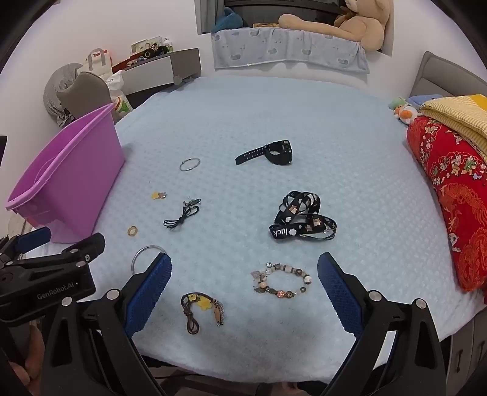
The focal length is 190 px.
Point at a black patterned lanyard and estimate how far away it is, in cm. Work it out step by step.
Location: (305, 204)
Edges: (302, 236), (303, 192)
Span in the image = √((303 − 302)² + (236 − 192)²) = 44 px
Real span ≈ 7.4 cm
Distance from the camera = focal length × real span ÷ span in the image = 190 × 7.4 ÷ 44 = 32.0 cm
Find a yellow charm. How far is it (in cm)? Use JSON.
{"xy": [203, 303], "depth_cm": 23.5}
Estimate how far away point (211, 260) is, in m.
0.279
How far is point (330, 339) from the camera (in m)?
0.191
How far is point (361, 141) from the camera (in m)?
0.502
